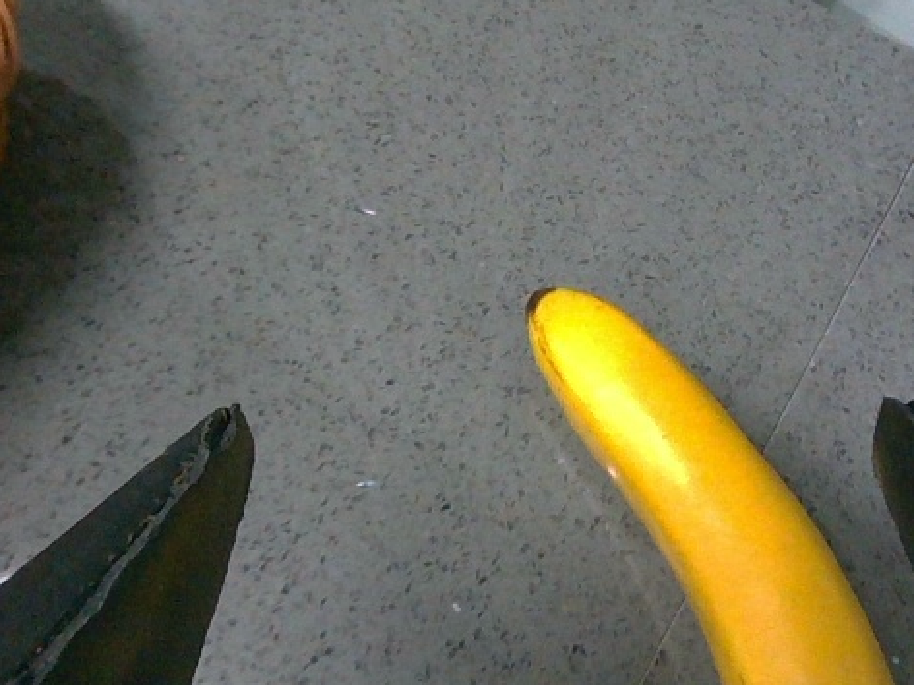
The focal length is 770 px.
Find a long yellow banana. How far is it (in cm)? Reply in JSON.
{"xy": [789, 631], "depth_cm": 17.6}
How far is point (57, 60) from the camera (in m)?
0.313
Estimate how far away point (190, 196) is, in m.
0.281
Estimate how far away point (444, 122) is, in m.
0.298
